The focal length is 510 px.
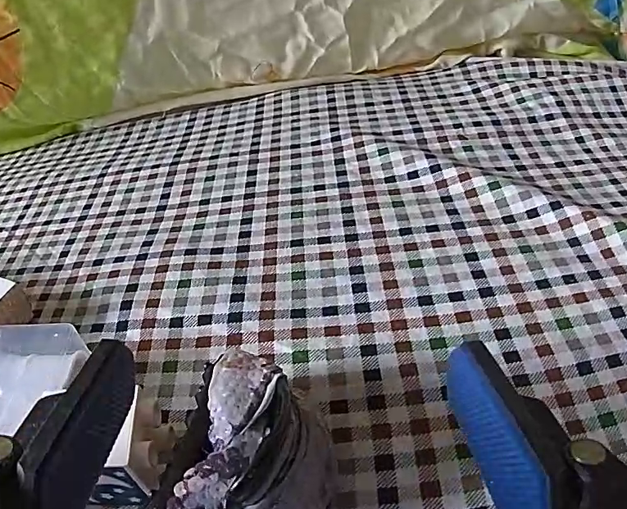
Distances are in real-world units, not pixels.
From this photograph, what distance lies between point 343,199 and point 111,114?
227mm

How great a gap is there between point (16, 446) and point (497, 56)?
43.0 centimetres

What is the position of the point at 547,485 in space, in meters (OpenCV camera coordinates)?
(0.038, 0.038, 0.069)

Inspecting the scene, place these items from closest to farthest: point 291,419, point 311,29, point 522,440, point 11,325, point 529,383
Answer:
point 522,440
point 291,419
point 529,383
point 11,325
point 311,29

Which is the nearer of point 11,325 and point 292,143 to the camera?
point 11,325

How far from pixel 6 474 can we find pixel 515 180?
0.264m

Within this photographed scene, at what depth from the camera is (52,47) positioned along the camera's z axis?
0.327 meters

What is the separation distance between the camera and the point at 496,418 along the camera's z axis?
9.0 cm

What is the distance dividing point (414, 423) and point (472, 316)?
0.056 meters

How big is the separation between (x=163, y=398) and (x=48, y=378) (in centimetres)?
4.6

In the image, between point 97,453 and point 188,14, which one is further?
point 188,14

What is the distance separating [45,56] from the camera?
329 millimetres

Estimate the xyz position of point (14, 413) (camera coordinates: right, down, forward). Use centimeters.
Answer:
(-11.1, 6.2, 15.9)

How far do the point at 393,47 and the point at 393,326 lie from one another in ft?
0.861

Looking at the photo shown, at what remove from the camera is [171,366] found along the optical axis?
201 millimetres

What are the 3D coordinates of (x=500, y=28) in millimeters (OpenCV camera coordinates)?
(160, -187, 373)

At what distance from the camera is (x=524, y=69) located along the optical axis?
35.9 cm

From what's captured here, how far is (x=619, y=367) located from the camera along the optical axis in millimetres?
168

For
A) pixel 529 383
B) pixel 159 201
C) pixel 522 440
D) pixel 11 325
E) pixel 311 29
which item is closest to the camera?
pixel 522 440

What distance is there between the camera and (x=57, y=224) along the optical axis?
0.968ft

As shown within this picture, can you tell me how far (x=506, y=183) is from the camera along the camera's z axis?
0.257 metres

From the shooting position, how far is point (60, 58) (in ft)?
1.095

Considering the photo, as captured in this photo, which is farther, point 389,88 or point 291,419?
point 389,88
